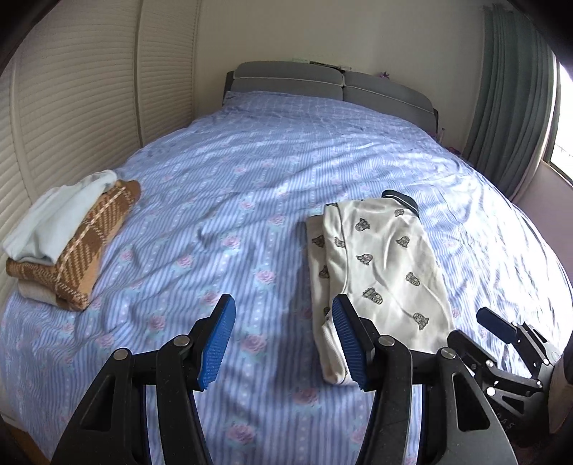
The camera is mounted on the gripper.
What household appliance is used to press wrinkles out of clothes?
An iron
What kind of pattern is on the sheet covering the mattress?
The sheet has blue and white stripes with a scattered pinkish floral print.
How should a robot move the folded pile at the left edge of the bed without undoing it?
Support the pile from underneath and keep it level so the folds stay in place.
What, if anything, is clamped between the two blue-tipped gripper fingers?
Nothing, they are apart
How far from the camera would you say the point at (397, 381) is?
52 mm.
